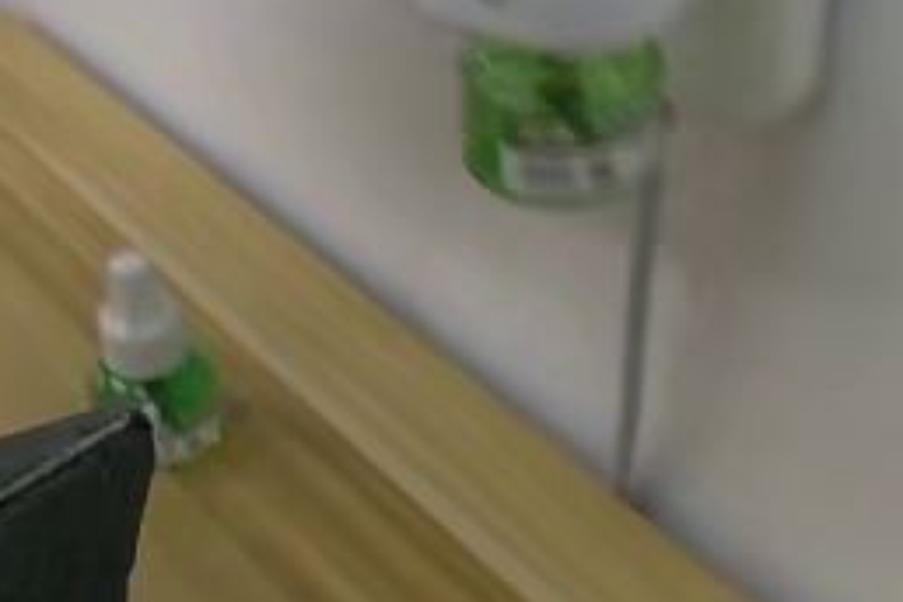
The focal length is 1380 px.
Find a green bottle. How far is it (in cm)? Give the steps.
Position in the image: (155, 369)
Opposite edges: (105, 298), (195, 456)
Size in pixels = sqrt((195 - 105)^2 + (456 - 298)^2) = 182 px
Physical size: about 6.6 cm
Depth = focal length * physical size / size in pixels = 1380 * 6.6 / 182 = 50.0 cm
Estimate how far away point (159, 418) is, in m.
0.48
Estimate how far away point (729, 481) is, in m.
0.46
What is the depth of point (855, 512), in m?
0.42
